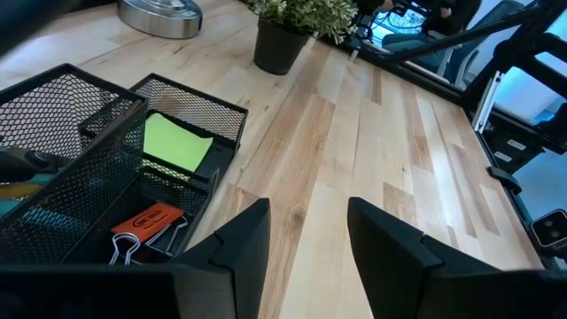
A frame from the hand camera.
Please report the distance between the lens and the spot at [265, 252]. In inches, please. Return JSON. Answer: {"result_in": 3.6}
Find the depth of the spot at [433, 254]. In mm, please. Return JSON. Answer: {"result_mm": 63}
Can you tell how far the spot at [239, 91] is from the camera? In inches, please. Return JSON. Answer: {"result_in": 16.1}
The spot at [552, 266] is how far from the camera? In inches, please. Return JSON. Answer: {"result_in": 14.3}
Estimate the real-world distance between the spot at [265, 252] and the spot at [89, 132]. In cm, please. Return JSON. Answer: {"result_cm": 16.7}
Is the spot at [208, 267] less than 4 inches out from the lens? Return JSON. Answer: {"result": true}
